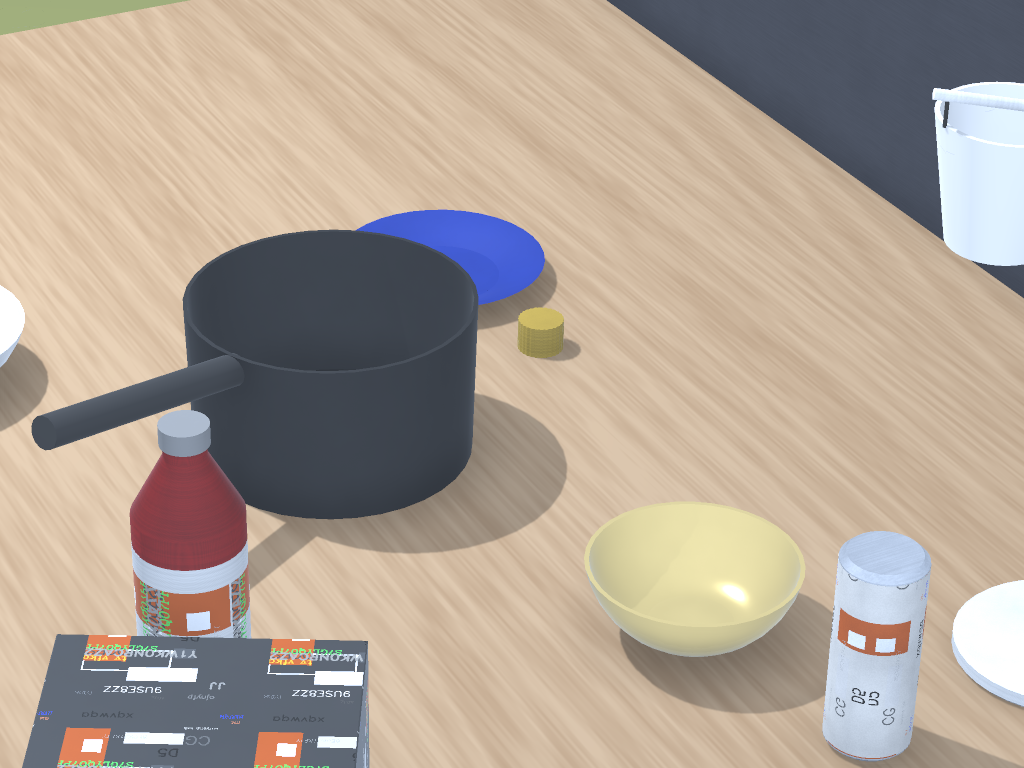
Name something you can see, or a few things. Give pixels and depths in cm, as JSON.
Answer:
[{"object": "bowl", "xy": [694, 576], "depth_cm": 178.4}, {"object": "cap", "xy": [540, 332], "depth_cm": 202.8}]

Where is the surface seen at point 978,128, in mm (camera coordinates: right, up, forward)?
(270, 148, 1602)

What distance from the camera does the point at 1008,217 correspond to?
1.554 meters

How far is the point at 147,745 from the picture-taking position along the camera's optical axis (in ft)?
4.892

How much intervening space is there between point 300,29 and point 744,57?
420mm

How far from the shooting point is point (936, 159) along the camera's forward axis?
7.189ft

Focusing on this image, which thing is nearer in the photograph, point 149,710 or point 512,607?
point 149,710

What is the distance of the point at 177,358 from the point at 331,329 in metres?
0.121

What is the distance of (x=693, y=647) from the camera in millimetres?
1687

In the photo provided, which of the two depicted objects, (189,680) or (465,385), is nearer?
(189,680)

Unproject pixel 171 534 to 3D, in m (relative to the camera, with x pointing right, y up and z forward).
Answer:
(-0.195, -0.086, 1.583)

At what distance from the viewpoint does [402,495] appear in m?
1.858

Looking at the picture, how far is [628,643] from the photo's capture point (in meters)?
1.736

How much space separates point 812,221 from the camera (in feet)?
7.329

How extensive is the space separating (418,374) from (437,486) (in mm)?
99

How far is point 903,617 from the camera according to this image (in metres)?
1.583

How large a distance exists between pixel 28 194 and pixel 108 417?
0.585 metres

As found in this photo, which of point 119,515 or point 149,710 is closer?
point 149,710
